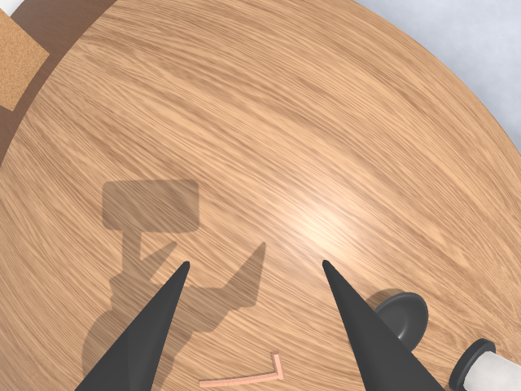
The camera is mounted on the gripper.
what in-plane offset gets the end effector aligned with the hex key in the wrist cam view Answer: left 0.2 inches, then down 5.8 inches
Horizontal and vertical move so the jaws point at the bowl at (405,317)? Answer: right 5.9 inches, then down 4.2 inches
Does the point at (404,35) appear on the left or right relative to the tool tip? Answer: right
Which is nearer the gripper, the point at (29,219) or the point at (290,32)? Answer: the point at (290,32)
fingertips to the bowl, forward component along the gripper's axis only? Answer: 1.3 inches
